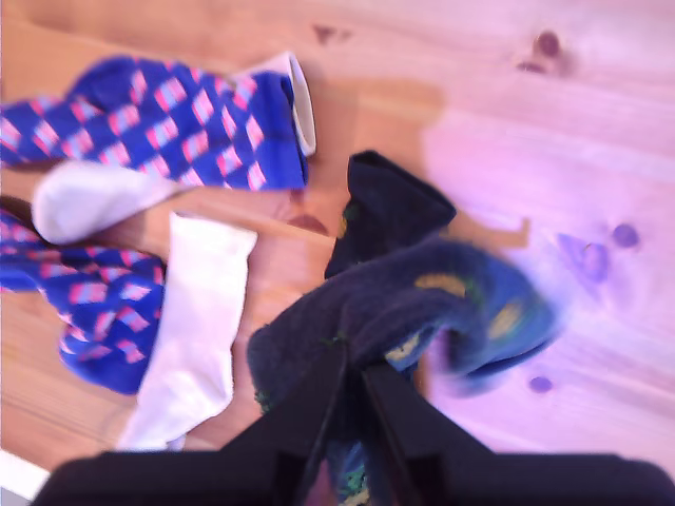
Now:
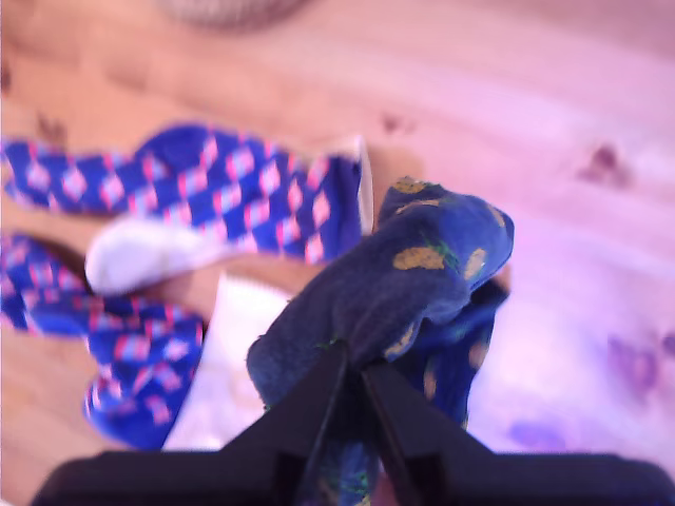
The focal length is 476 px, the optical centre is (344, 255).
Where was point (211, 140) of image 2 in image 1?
[138, 74]
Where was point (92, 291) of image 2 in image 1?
[47, 243]
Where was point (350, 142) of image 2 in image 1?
[282, 61]
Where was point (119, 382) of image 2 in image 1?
[80, 325]
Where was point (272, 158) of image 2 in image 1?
[201, 86]
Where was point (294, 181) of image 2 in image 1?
[224, 107]
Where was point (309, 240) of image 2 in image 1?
[250, 168]
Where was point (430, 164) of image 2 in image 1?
[368, 72]
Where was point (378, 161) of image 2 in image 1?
[313, 76]
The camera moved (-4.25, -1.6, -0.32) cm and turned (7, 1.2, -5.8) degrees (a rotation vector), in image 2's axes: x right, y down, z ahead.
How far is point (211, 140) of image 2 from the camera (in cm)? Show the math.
Same point in image 1: (138, 74)
Lens distortion: small
Without the rotation = (138, 74) rotated by (-7, -1.2, 5.8) degrees = (151, 117)
Disparity in x = 151 - 211 = -60 px
Pixels from centre = 151 - 344 = -193 px
Depth = (focal length * move right - pixels from centre * move ahead) / disparity = (476 * (-4.25) - (-193) * (-0.32)) / (-60) = (-2023 - 61.76) / (-60) = -2084.76 / (-60) = 34.7 cm
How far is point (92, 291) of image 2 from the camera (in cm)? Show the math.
Same point in image 1: (47, 243)
Lens distortion: small
Without the rotation = (47, 243) rotated by (-7, -1.2, 5.8) degrees = (33, 270)
Disparity in x = 33 - 92 = -59 px
Pixels from centre = 33 - 344 = -311 px
Depth = (focal length * move right - pixels from centre * move ahead) / disparity = (476 * (-4.25) - (-311) * (-0.32)) / (-59) = (-2023 - 99.52) / (-59) = -2122.52 / (-59) = 36.0 cm
